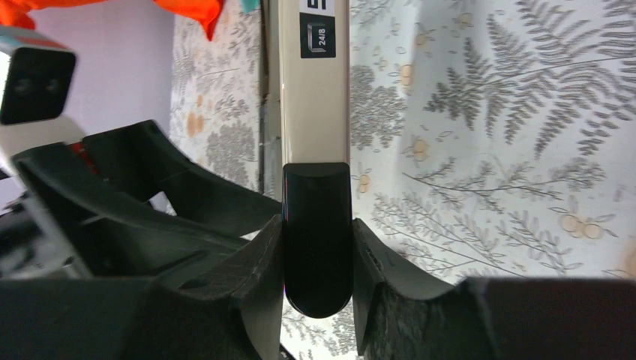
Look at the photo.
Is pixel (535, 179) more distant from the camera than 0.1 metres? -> yes
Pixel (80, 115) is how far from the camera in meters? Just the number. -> 0.600
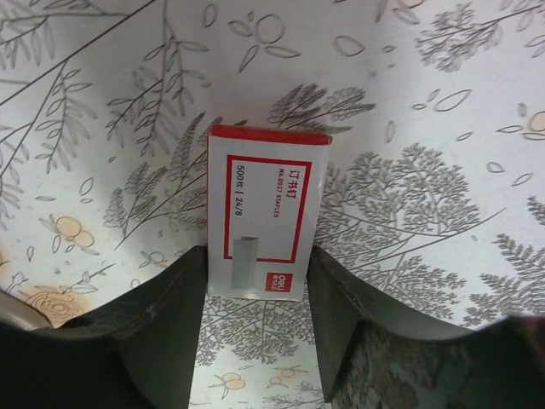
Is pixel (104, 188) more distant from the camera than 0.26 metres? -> no
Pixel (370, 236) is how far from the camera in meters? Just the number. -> 0.148
